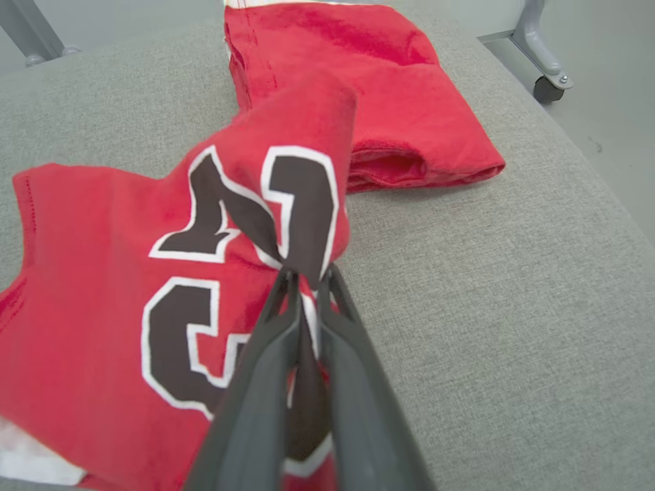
1. How far back is pixel (178, 108) relative to pixel (59, 321), as seen by the camera? [m]
Around 0.107 m, I think.
2. What distance separates pixel (503, 258) from the camera? [m]
Roughly 0.201 m from the viewpoint.
3. depth from camera for pixel (25, 181)
[m]
Looks like 0.164 m.
4. Compare pixel (60, 434) with pixel (17, 241): which one is closer to the camera?
pixel (60, 434)
5. Please tell me the depth of pixel (421, 243) as seen from the camera. [m]
Depth: 0.204 m.
